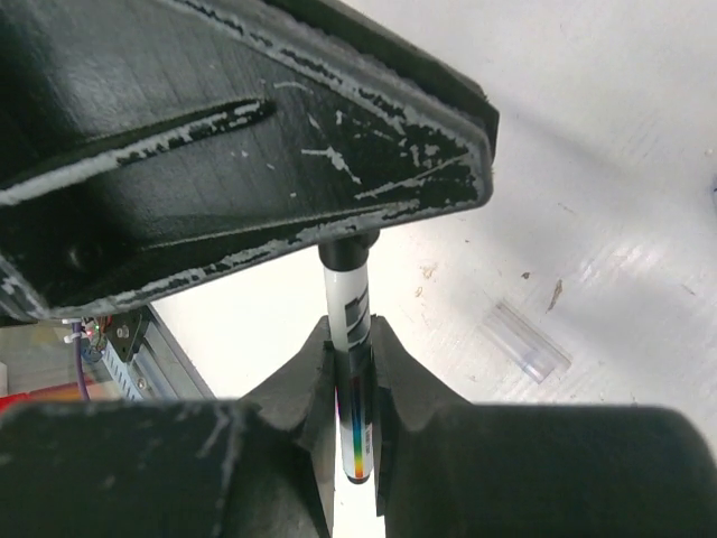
### Of the point at x=466, y=376 and the point at x=205, y=304, which one is farther from the camera?
point at x=205, y=304

### Of the point at x=227, y=156 and the point at x=118, y=404, which lies nearer to the camera?
point at x=118, y=404

### Tell me the distance between the point at x=635, y=170 and the point at x=227, y=156. Use cm. Roughly is fine. Number only.
18

### Quick one: depth of the point at x=635, y=170 (cm)? Roughly is fine. Number only.
18

### Which is closer: the point at x=145, y=266, the point at x=633, y=272?
point at x=145, y=266

### what is distance between the point at x=633, y=272 and the point at x=118, y=404
Use cm. Roughly is fine. Number only.
20

### How far is it from the point at x=145, y=266 over to the point at x=205, y=304 (cm)? Roughly is fine. Number only.
31

